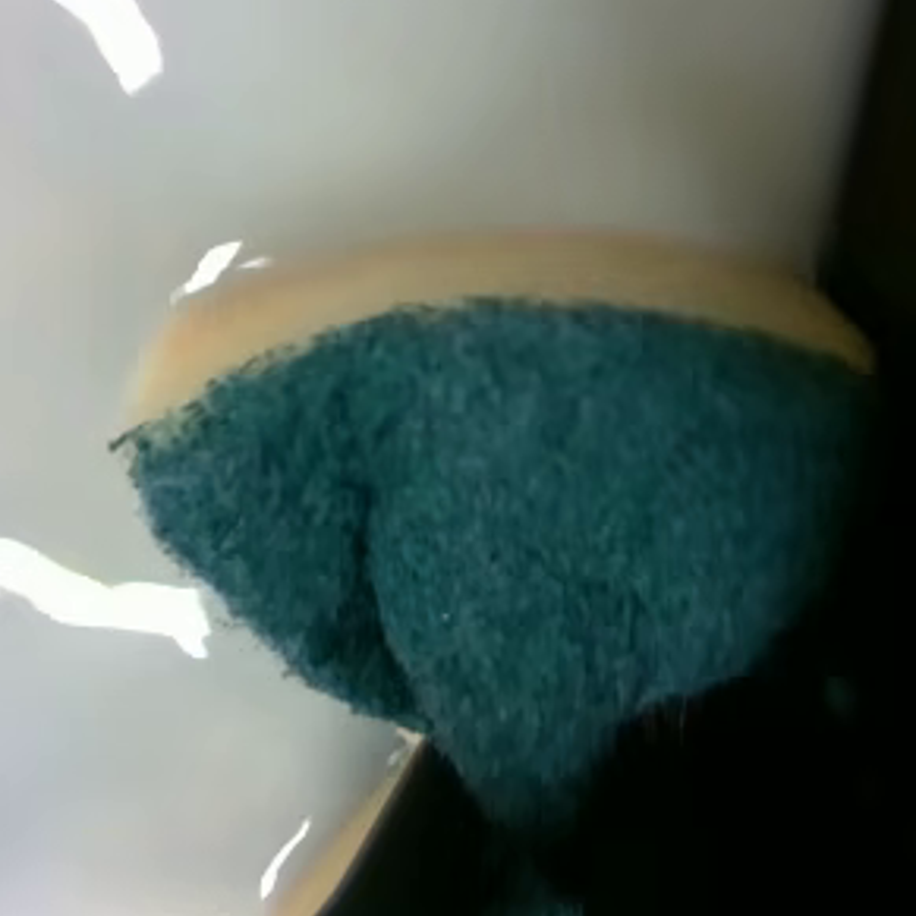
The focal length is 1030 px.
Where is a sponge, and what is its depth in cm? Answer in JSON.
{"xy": [514, 546], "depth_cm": 7.6}
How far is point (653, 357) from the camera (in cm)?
7.5
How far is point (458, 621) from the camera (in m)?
0.076
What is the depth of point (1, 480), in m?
0.098
